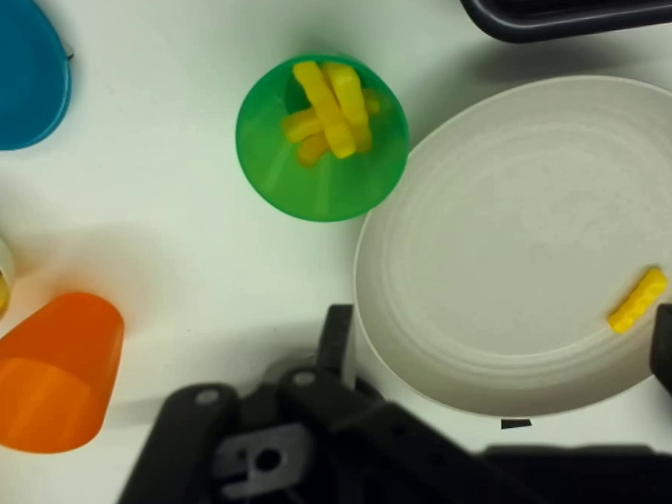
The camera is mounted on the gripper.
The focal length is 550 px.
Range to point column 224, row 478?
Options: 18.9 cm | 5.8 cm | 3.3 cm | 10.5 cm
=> 10.5 cm
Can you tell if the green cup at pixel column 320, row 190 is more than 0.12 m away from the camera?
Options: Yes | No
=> Yes
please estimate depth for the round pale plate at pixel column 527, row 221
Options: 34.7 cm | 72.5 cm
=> 34.7 cm
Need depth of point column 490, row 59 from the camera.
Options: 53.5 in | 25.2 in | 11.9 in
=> 11.9 in
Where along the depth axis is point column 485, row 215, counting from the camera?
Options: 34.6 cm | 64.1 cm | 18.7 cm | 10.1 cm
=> 34.6 cm
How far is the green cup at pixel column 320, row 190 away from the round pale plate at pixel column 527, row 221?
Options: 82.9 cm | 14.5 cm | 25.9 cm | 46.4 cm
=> 14.5 cm
